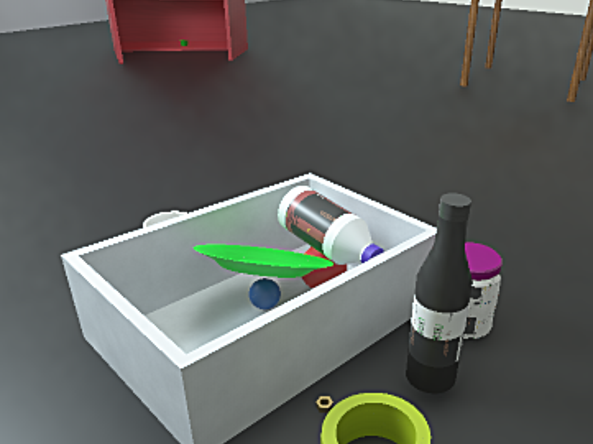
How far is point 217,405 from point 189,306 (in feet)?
0.818

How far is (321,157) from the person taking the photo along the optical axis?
127.5 centimetres

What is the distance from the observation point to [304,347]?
579 millimetres

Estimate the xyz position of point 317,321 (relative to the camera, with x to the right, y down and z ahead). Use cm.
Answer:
(2.4, 11.0, 57.8)

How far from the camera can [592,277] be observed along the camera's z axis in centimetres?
79.4

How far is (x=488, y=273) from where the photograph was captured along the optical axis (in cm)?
62.3

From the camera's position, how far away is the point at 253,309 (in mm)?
740

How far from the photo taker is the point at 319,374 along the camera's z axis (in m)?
0.616

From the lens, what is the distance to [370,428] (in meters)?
0.537

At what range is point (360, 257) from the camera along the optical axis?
674 millimetres

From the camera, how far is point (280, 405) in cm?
58.6

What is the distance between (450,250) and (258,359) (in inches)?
8.69

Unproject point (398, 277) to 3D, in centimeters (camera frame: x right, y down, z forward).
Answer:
(12.8, 7.0, 65.7)

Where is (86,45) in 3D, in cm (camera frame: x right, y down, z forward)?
(-89.2, -75.1, 249.0)
